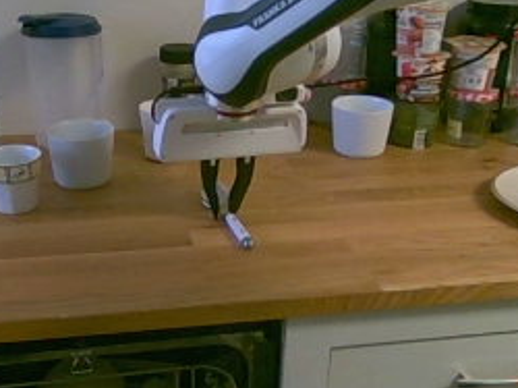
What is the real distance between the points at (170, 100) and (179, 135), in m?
0.045
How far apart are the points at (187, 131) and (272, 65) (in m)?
0.230
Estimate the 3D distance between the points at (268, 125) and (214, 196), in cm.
12.0
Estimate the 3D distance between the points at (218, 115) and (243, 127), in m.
0.043
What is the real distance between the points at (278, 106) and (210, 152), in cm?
10.4
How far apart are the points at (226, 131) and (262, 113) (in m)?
0.050
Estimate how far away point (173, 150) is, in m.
1.051
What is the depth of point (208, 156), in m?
1.067
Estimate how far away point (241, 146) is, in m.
1.070
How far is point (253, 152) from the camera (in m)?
1.079
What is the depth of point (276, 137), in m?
1.075
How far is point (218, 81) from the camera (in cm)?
86.8
